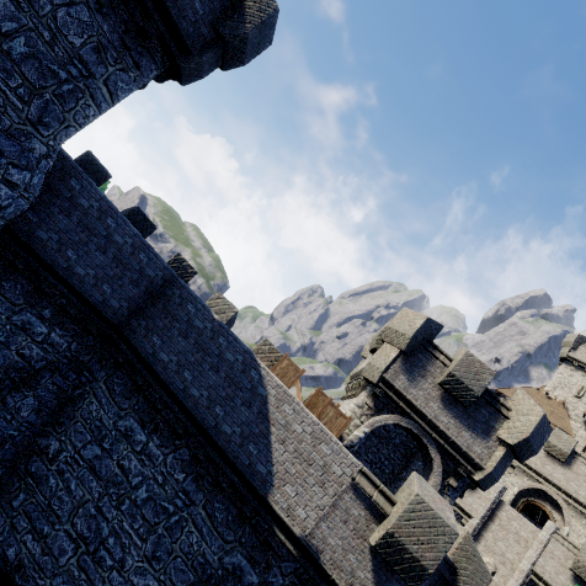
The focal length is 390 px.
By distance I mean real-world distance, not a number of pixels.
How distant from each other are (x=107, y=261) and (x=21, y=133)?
469cm

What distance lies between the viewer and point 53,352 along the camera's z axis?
12.5 m

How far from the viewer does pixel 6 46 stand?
7382 millimetres

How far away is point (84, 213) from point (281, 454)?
9306 mm

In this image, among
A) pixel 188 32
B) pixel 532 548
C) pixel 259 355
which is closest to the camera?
pixel 188 32

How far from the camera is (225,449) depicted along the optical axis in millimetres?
12024

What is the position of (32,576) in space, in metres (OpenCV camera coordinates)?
(-7.36, 7.90, 11.46)

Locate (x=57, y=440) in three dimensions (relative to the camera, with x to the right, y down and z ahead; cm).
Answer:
(-745, 457, 1242)

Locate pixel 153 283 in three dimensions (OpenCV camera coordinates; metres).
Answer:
(-4.78, -0.36, 13.12)

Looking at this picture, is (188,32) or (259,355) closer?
(188,32)

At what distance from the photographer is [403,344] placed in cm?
1704

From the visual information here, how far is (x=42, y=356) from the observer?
12358 millimetres

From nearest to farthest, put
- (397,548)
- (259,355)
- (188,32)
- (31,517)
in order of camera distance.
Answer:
(188,32)
(397,548)
(31,517)
(259,355)

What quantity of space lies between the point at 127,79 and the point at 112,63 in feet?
1.57

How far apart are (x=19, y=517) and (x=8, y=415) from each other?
2.98 meters

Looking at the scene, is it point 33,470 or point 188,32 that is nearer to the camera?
point 188,32

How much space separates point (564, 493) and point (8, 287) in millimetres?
34907

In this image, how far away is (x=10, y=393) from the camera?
12.0m

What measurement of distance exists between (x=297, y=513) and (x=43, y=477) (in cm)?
772

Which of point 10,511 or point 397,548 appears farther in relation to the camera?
point 10,511

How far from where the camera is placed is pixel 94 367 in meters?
13.1

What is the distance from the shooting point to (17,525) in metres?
11.8

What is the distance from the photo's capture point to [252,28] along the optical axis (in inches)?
378
